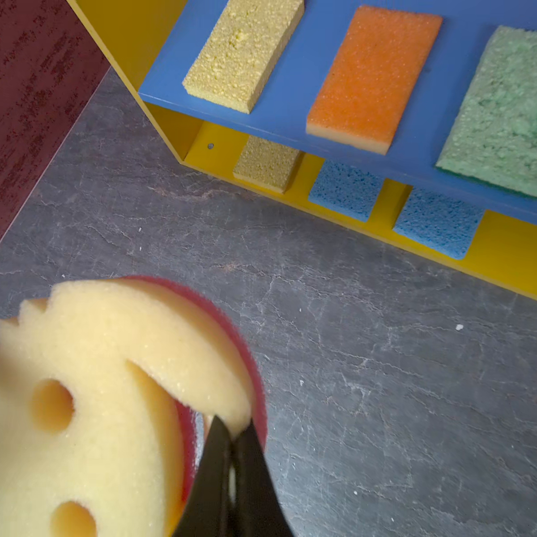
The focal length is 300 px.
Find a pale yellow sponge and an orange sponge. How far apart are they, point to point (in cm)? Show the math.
Pale yellow sponge: pixel (239, 54), depth: about 29.4 cm
Orange sponge: pixel (359, 107), depth: about 24.6 cm
Gap in the image plane: about 11.9 cm
Depth gap = 29.4 - 24.6 = 4.8 cm
Distance = sqrt(gap in the image plane^2 + depth gap^2) = sqrt(11.9^2 + 4.8^2) = 12.8 cm
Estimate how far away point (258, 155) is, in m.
0.414
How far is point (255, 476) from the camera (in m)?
0.069
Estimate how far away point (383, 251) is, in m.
0.371
